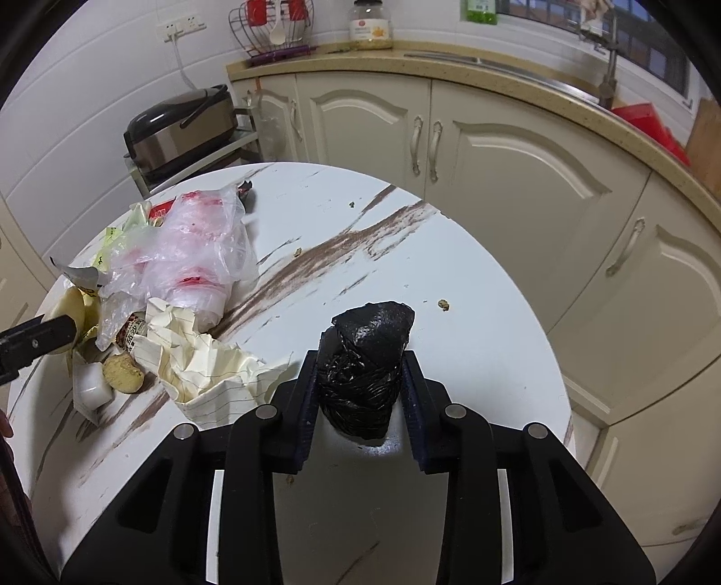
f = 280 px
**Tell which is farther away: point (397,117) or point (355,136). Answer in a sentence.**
Between point (397,117) and point (355,136), the object deeper in the scene is point (355,136).

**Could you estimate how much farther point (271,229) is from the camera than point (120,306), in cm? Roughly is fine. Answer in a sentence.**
The depth offset of point (271,229) relative to point (120,306) is 9cm.

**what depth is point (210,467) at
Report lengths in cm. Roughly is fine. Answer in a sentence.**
In camera coordinates, point (210,467) has a depth of 6cm.

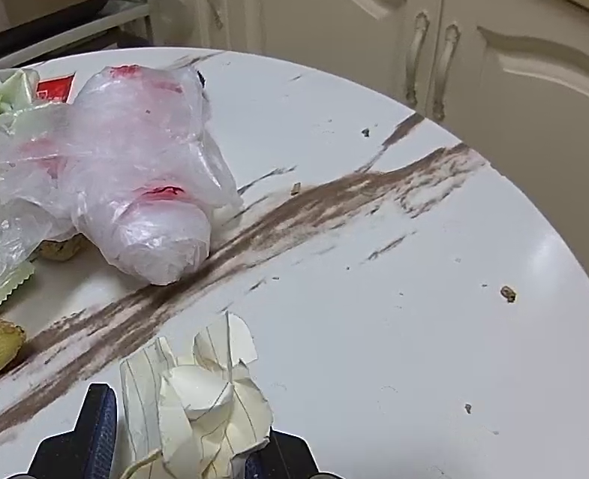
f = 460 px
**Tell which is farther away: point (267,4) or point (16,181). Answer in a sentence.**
Between point (267,4) and point (16,181), the object deeper in the scene is point (267,4).

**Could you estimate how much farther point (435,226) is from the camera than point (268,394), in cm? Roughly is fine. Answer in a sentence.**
The depth offset of point (435,226) relative to point (268,394) is 6cm.

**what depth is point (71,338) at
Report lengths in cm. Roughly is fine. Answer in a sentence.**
In camera coordinates, point (71,338) has a depth of 14cm.

